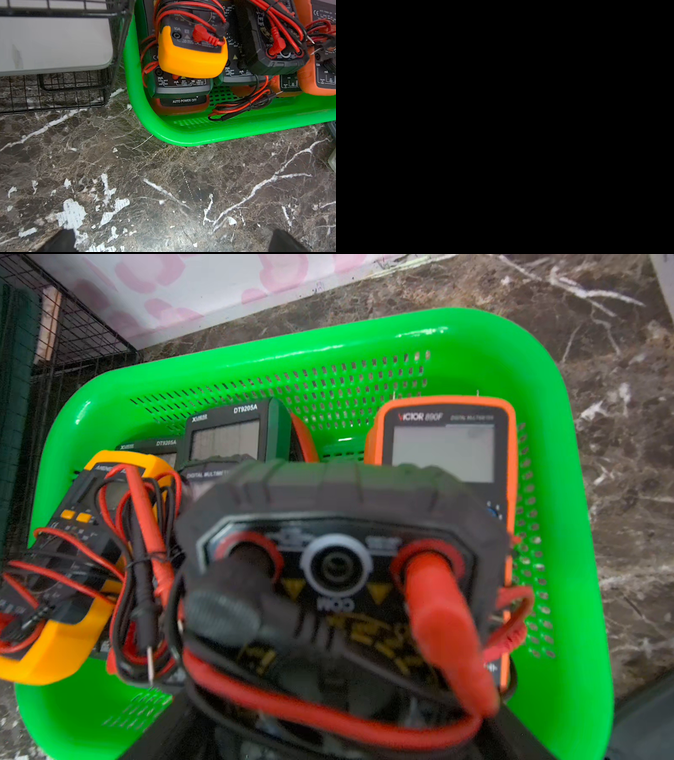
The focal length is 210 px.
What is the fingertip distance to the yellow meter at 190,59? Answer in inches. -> 5.5 inches
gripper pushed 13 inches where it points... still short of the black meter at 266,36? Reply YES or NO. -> NO
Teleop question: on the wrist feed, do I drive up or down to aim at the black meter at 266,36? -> up
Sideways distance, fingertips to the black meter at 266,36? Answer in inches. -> right: 4.1 inches
